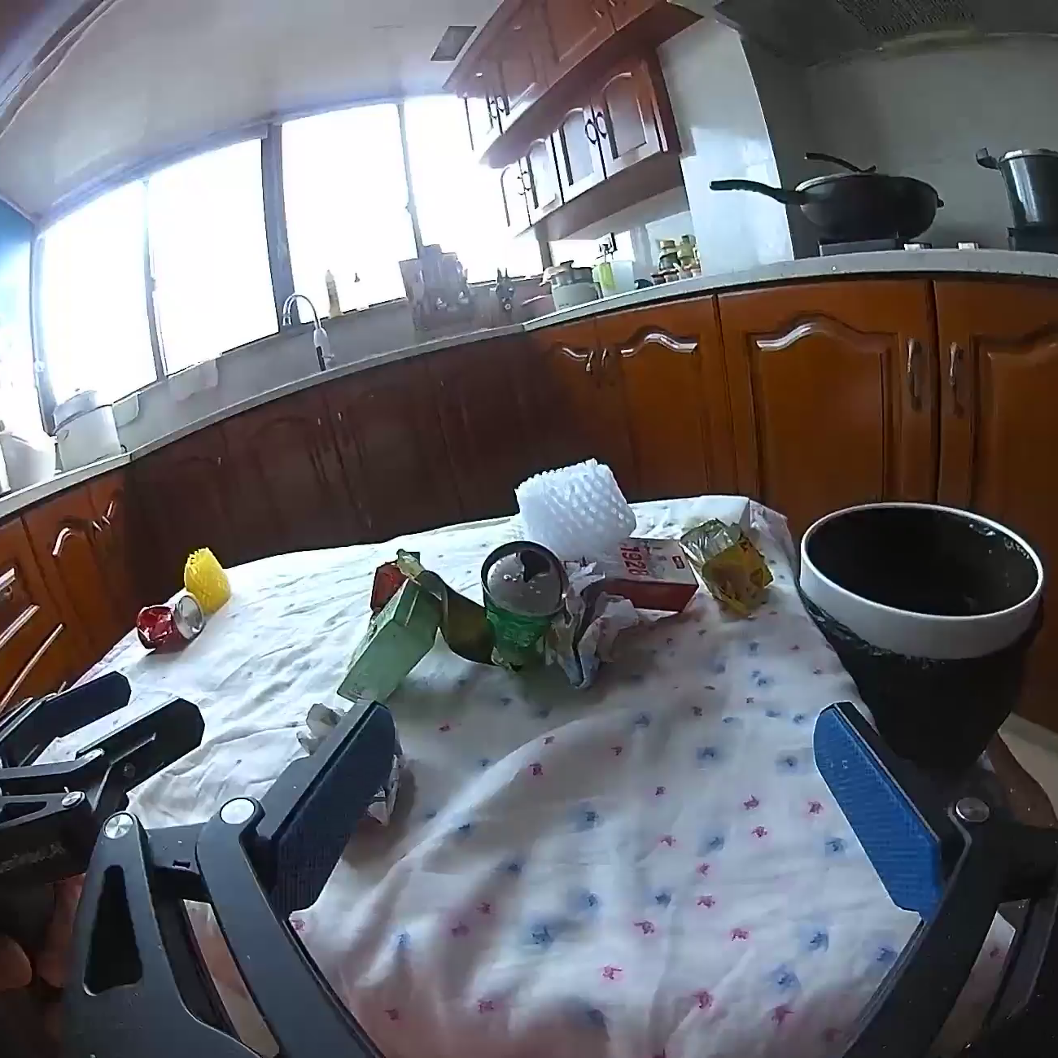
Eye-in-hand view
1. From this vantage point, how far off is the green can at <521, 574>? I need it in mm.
About 284 mm.
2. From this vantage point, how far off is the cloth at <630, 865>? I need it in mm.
About 181 mm.
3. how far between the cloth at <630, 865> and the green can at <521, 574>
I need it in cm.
About 16.8 cm.
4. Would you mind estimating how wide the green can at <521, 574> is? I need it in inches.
About 1.8 in.
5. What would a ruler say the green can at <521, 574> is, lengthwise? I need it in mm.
About 73 mm.
